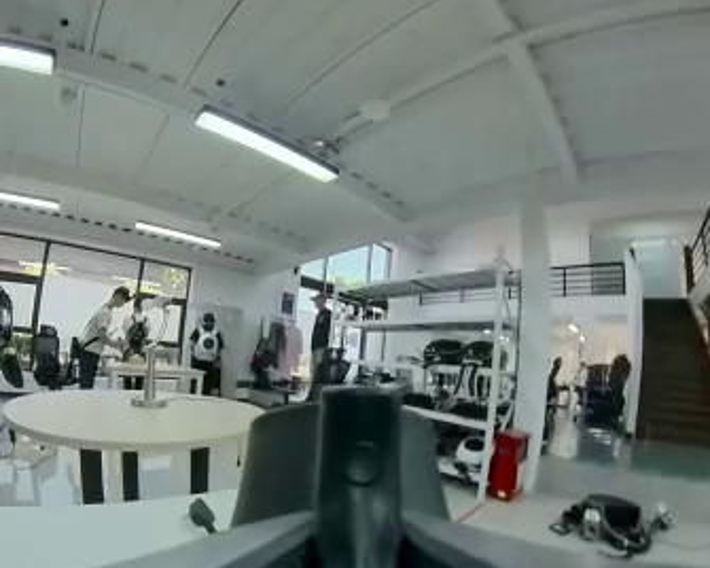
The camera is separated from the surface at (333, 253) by 4.58 metres.
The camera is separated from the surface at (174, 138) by 2.66 metres.
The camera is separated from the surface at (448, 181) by 3.22 metres.
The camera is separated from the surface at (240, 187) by 3.54 metres.
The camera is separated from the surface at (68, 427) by 0.62 metres.
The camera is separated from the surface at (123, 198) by 3.23 metres.
